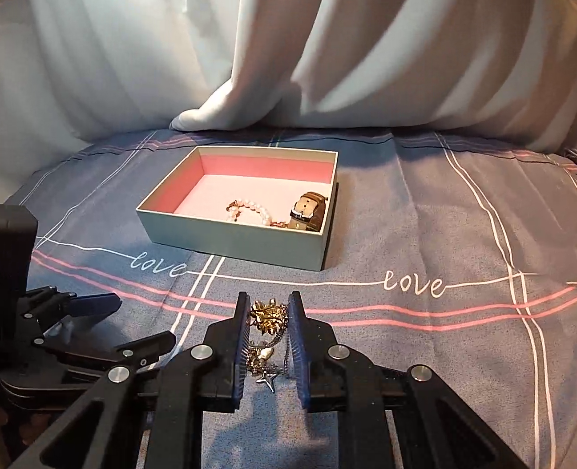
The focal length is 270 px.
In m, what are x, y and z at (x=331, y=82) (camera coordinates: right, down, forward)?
(0.065, -0.215, 0.345)

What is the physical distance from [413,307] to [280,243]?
0.128 meters

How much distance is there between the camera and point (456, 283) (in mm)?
221

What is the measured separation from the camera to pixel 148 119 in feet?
1.787

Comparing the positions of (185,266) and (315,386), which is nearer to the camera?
(315,386)

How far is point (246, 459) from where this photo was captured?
0.123 m

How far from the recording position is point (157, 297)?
23.2cm

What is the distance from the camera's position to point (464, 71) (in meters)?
0.311

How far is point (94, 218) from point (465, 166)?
0.573 meters

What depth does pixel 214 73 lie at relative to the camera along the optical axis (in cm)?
45.5

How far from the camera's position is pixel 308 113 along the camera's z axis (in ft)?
1.319

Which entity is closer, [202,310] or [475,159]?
[202,310]

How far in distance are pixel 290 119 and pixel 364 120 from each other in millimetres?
127

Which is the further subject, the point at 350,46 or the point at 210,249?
the point at 350,46

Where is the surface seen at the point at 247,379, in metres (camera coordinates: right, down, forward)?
(-0.027, 0.102, 0.171)

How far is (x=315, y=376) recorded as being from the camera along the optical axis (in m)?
0.072

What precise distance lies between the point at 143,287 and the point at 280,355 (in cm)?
15.1

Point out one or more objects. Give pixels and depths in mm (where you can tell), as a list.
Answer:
- brown-strapped watch (308, 211): 230 mm
- necklace (268, 318)
- white curtain (268, 31): 267 mm
- pearl bracelet (253, 206)
